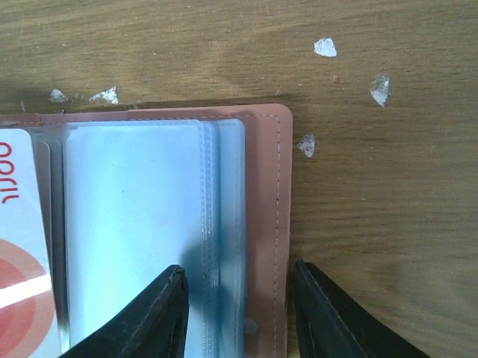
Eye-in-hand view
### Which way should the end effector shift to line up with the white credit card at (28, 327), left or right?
left

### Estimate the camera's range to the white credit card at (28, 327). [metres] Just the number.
0.096

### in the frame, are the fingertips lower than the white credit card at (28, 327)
no

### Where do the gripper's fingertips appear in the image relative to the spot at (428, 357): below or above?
above

